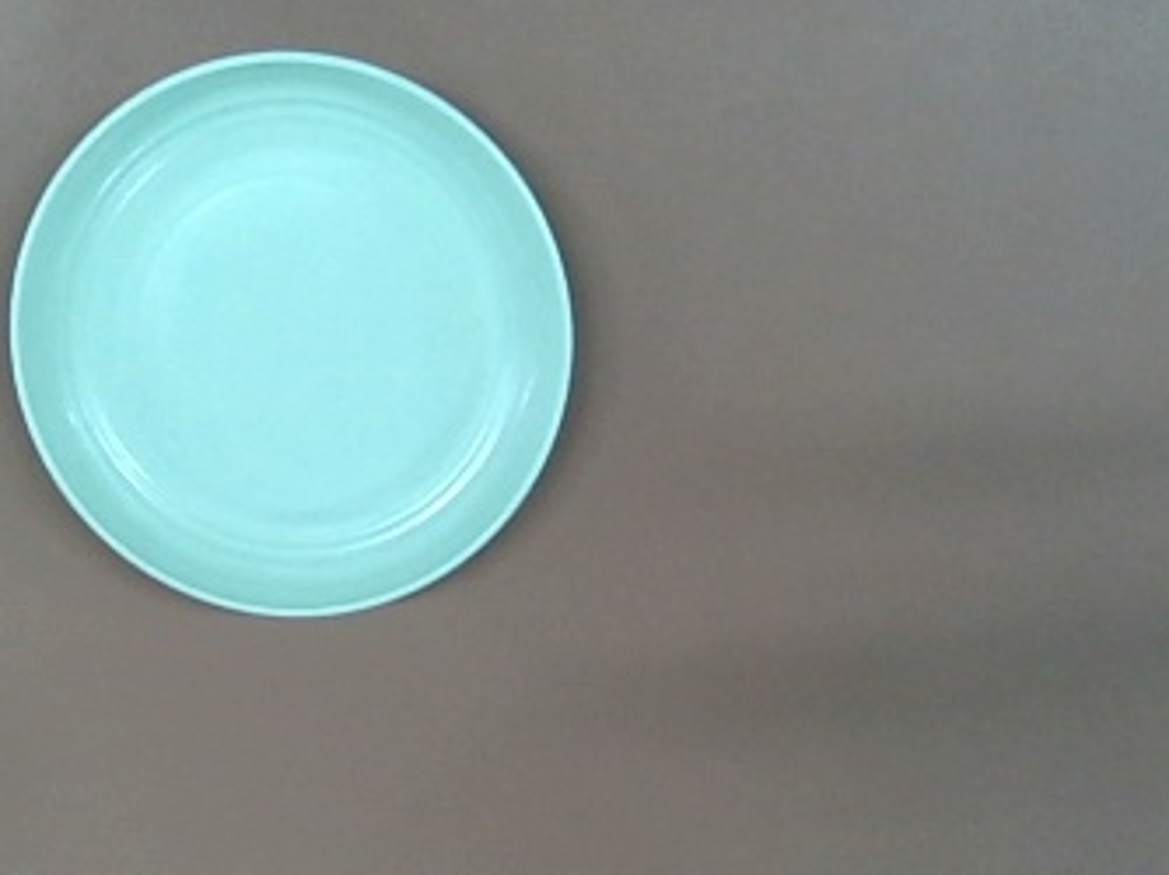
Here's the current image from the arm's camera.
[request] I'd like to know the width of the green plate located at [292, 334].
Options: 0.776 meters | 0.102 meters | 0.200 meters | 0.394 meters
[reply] 0.200 meters
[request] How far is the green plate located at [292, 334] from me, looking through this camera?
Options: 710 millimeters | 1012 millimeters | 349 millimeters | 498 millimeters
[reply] 498 millimeters
